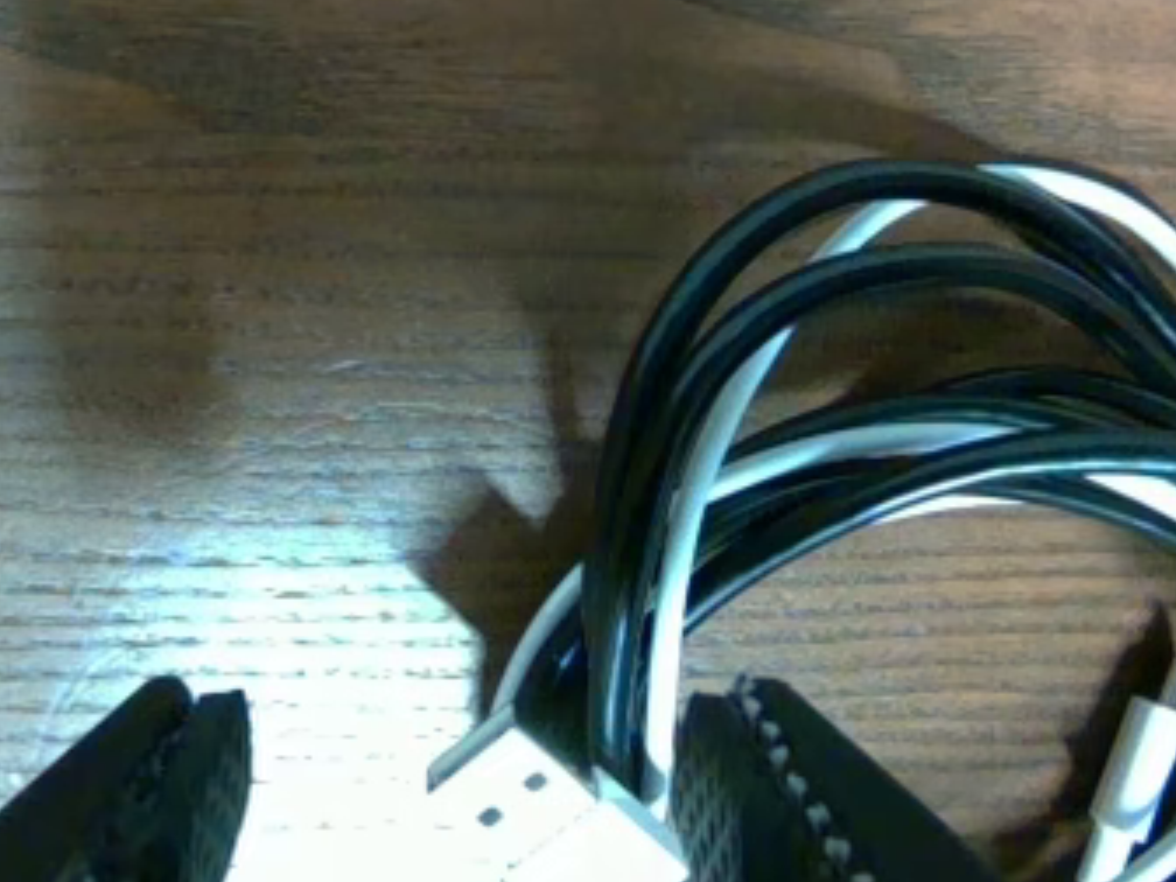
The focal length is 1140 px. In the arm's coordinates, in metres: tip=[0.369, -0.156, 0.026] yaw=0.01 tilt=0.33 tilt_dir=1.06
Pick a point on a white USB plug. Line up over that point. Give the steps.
White USB plug: at (526, 792)
Going straight down, the gripper lands at: (409, 588)
Gap right in the image ≈ 0.009 m
Gap up in the image ≈ -0.014 m
Image right, in the arm's axes = (cos(yaw), sin(yaw)) = (cos(0.01), sin(0.01)) = (1.000, 0.010)
Image up, in the arm's axes = (-sin(yaw), cos(yaw)) = (-0.010, 1.000)
Move = gap right * image right + gap up * image up = 0.009 * (1.000, 0.010) + (-0.014) * (-0.010, 1.000) = (0.009, -0.014) m
Target = tip + move = (0.369, -0.156) + (0.009, -0.014) = (0.378, -0.170) m
Distance to move = sqrt(0.009^2 + (-0.014)^2) = 0.017 m
Lined up already (within 0.02 m)? 0.017 < 0.02, so yes
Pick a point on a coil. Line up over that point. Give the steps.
Coil: at (988, 467)
Going straight down, the gripper lands at: (409, 588)
Gap right in the image ≈ 0.058 m
Gap up in the image ≈ 0.017 m
Image right, in the arm's axes = (cos(yaw), sin(yaw)) = (cos(0.01), sin(0.01)) = (1.000, 0.010)
Image up, in the arm's axes = (-sin(yaw), cos(yaw)) = (-0.010, 1.000)
Move = gap right * image right + gap up * image up = 0.058 * (1.000, 0.010) + 0.017 * (-0.010, 1.000) = (0.058, 0.018) m
Target = tip + move = (0.369, -0.156) + (0.058, 0.018) = (0.427, -0.138) m
Distance to move = sqrt(0.058^2 + 0.018^2) = 0.061 m
Lined up already (within 0.02 m)? 0.061 >= 0.02, so no
